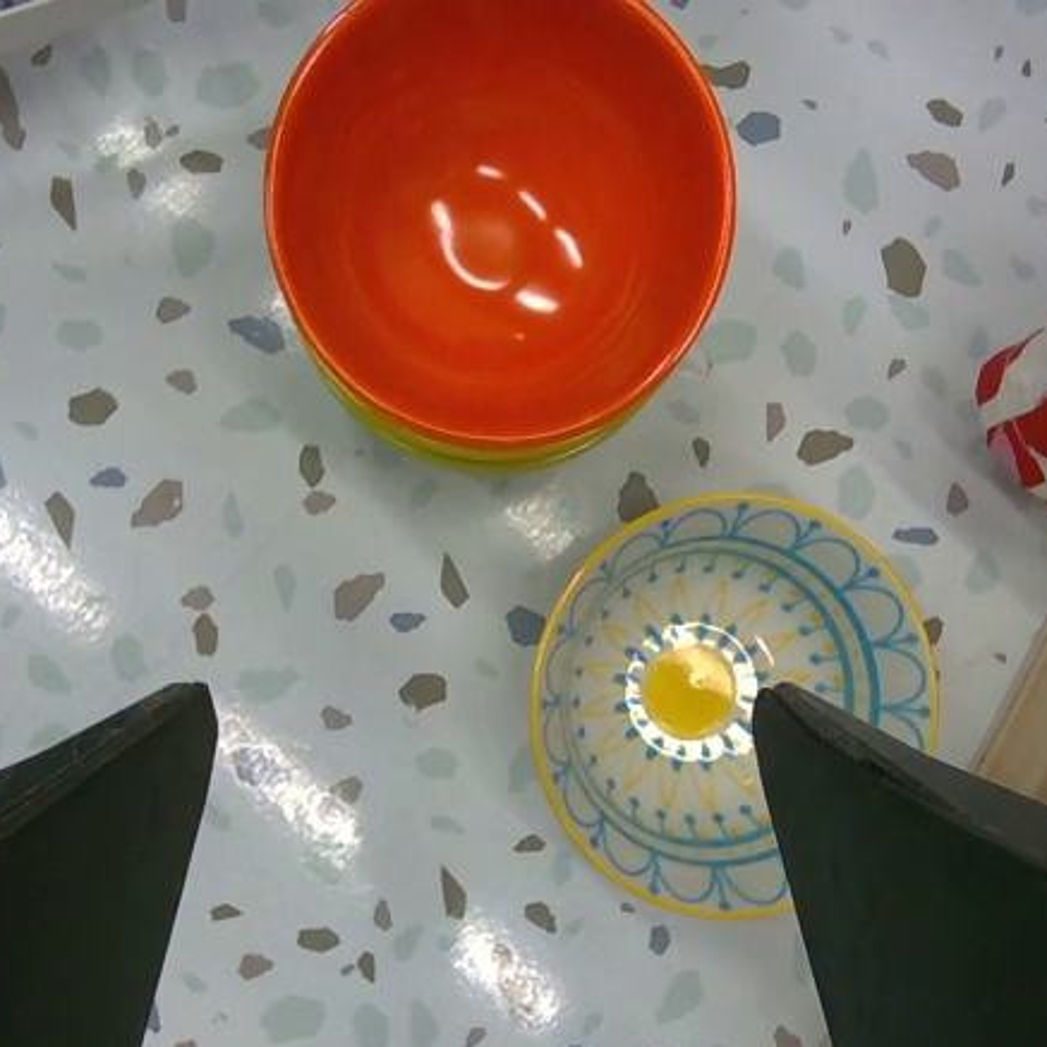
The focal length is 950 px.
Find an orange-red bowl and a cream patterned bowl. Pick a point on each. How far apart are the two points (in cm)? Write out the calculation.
Orange-red bowl: at (504, 173), depth ≈ 24.5 cm
Cream patterned bowl: at (727, 597), depth ≈ 31.6 cm
Gap across the image ≈ 13.4 cm
Depth gap = 31.6 - 24.5 = 7.1 cm
Total distance = √(gap across the image² + depth gap²) = √(13.4² + 7.1²) = 15.2 cm
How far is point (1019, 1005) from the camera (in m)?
0.07
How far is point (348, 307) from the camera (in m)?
0.24
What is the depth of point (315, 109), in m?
0.22
